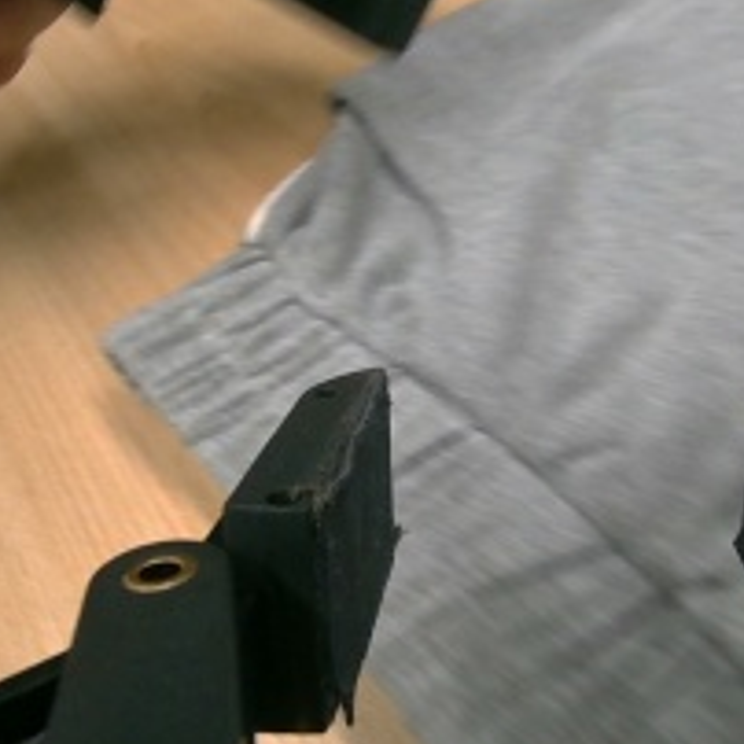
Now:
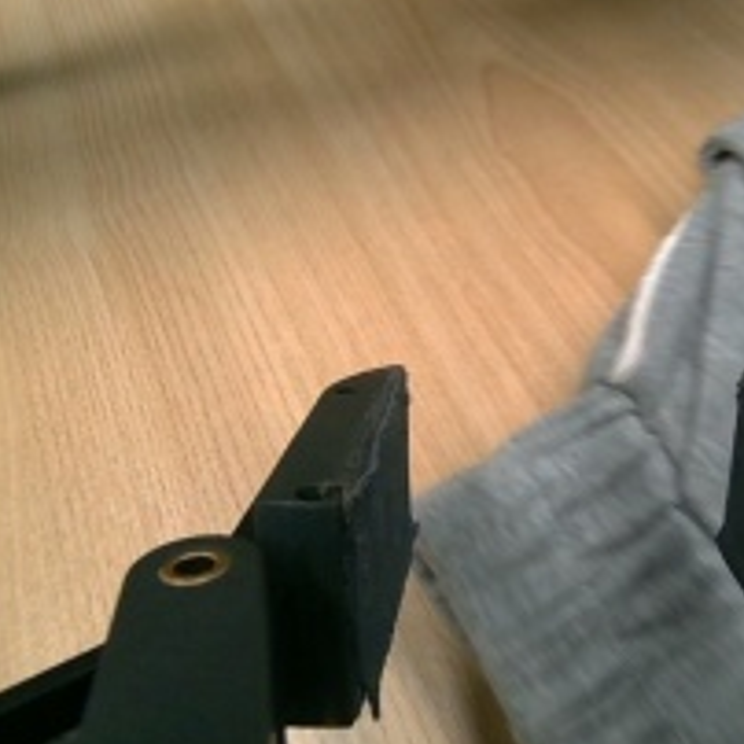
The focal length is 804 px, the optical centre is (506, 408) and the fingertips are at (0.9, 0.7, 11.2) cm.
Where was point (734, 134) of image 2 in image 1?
[342, 88]
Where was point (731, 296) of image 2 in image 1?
[336, 181]
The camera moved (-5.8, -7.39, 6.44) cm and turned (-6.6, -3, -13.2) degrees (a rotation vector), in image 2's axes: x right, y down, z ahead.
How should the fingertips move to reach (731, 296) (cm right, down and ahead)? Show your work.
Match in image 1: (336, 181)
Lens distortion: small
With the camera's turn undone = (336, 181) rotated by (6.6, 3, 13.2) degrees = (442, 51)
Disparity in x = 442 − 731 = -289 px
Pixels from centre = 442 − 506 = -64 px
Depth = (focal length × move right − pixels from centre × move ahead) ÷ disparity = (804 × (-5.8) − (-64) × 6.44) ÷ (-289) = (-4663.2 − (-412.16)) ÷ (-289) = -4251.04 ÷ (-289) = 14.7 cm
Right of the camera = (x − centre x) × depth ÷ focal length = (731 − 506) × 14.7 ÷ 804 = 4.1 cm
Down from the camera = (y − centre y) × depth ÷ focal length = (296 − 408) × 14.7 ÷ 804 = -2.0 cm
From the fingertips = (right, down, depth) − fingertips = (4.1, -2.0, 14.7) − (0.9, 0.7, 11.2) = (3.2, -2.7, 3.5) cm
Between the fingers? no
